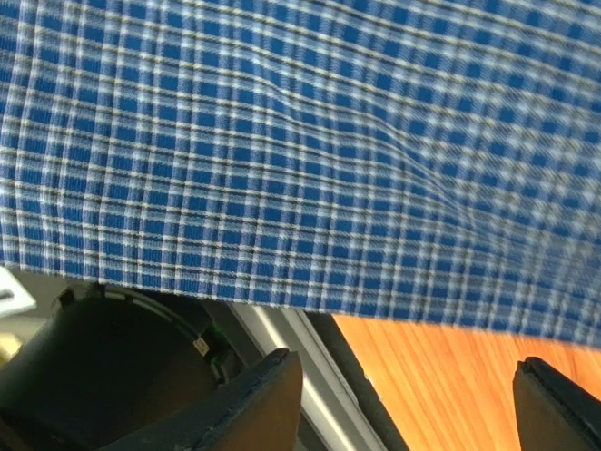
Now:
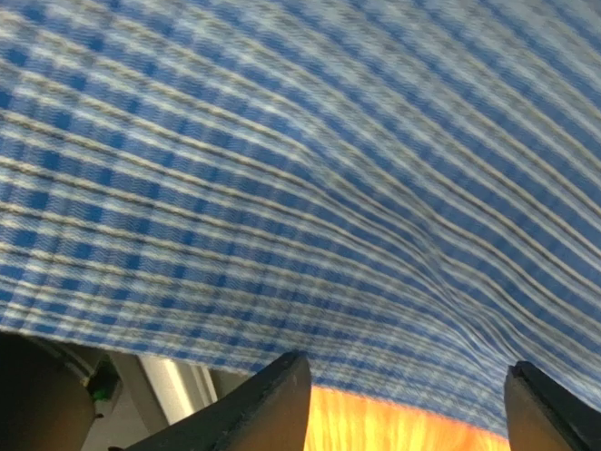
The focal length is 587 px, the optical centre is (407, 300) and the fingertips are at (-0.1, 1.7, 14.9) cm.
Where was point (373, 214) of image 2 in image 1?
[344, 123]
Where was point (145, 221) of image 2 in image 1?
[169, 167]
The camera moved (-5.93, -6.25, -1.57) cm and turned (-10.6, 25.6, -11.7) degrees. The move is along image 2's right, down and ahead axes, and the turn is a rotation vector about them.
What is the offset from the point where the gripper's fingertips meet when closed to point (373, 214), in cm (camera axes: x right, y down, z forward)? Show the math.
In image 1: (344, 123)
Lens distortion: small
Corrected for the turn = (344, 123) rotated by (10.6, -25.6, 11.7) degrees = (89, -88)
Disparity in y = -88 - 214 = -302 px
Pixels from centre = -88 - 300 = -388 px
Depth = (focal length * move down - pixels from centre * move ahead) / disparity = (587 * (-6.25) - (-388) * (-1.57)) / (-302) = (-3668.75 - 609.16) / (-302) = -4277.91 / (-302) = 14.2 cm
Right of the camera = (x - centre x) * depth / focal length = (373 - 407) * 14.2 / 587 = -0.8 cm
Down from the camera = (y - centre y) * depth / focal length = (214 - 300) * 14.2 / 587 = -2.1 cm
Offset = (right, down, depth) - fingertips = (-0.8, -2.1, 14.2) - (-0.1, 1.7, 14.9) = (-0.7, -3.8, -0.7) cm
Would the fingertips close on that exact spot? no
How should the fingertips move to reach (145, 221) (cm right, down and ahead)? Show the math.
In image 1: (169, 167)
Lens distortion: small
Corrected for the turn = (169, 167) rotated by (10.6, -25.6, 11.7) degrees = (-212, -136)
Disparity in x = -212 - 145 = -357 px
Pixels from centre = -212 - 407 = -619 px
Depth = (focal length * move right - pixels from centre * move ahead) / disparity = (587 * (-5.93) - (-619) * (-1.57)) / (-357) = (-3480.91 - 971.83) / (-357) = -4452.74 / (-357) = 12.5 cm
Right of the camera = (x - centre x) * depth / focal length = (145 - 407) * 12.5 / 587 = -5.6 cm
Down from the camera = (y - centre y) * depth / focal length = (221 - 300) * 12.5 / 587 = -1.7 cm
Offset = (right, down, depth) - fingertips = (-5.6, -1.7, 12.5) - (-0.1, 1.7, 14.9) = (-5.5, -3.4, -2.4) cm
Would the fingertips close on that exact spot? no
